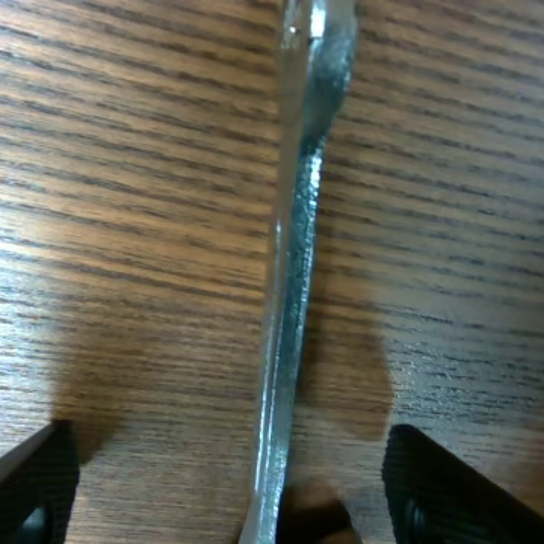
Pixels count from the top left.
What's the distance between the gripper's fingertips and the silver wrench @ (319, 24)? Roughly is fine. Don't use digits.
three inches
